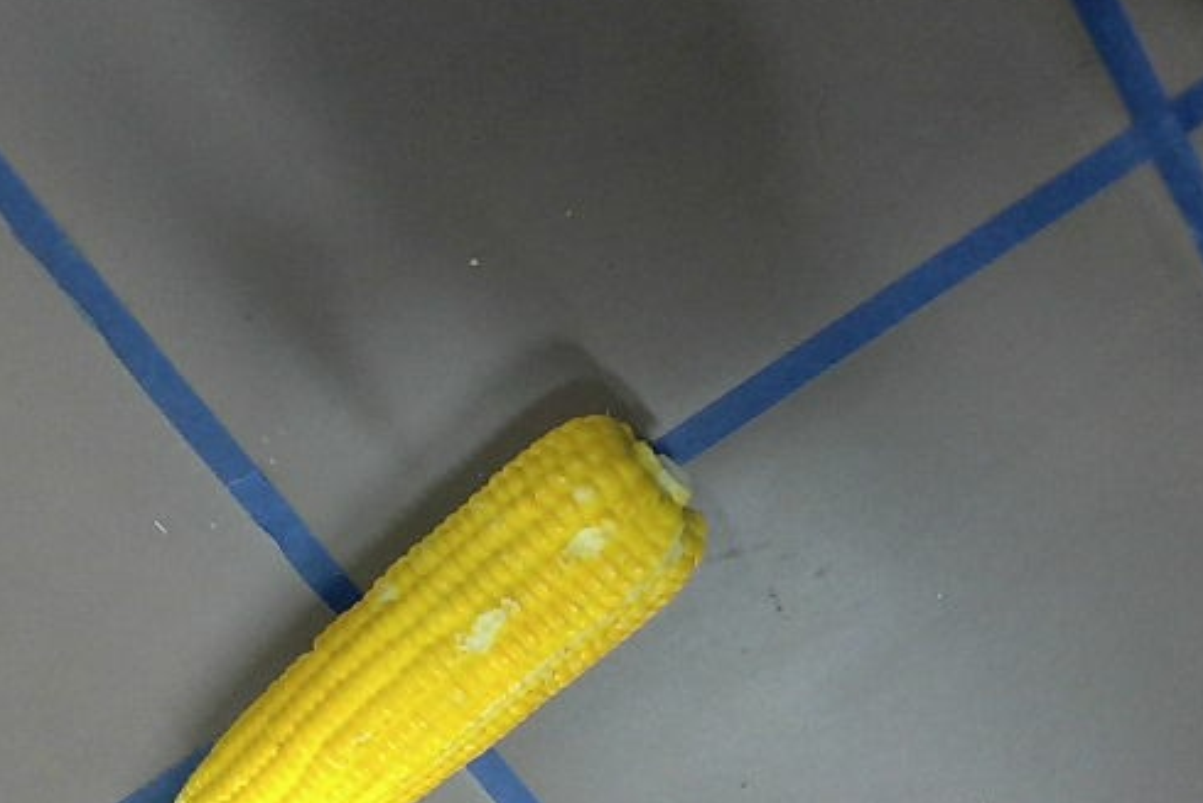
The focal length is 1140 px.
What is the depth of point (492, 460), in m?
0.295
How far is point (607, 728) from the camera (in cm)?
32.2
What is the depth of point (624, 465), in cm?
25.8
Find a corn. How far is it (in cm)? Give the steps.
Location: (575, 543)
Endpoints: (337, 619), (464, 766)
Size in the image = sqrt((464 - 337)^2 + (766 - 619)^2) = 194 px
Real size ≈ 4.7 cm
Depth = focal length * real size / size in the image = 1140 * 4.7 / 194 = 27.6 cm
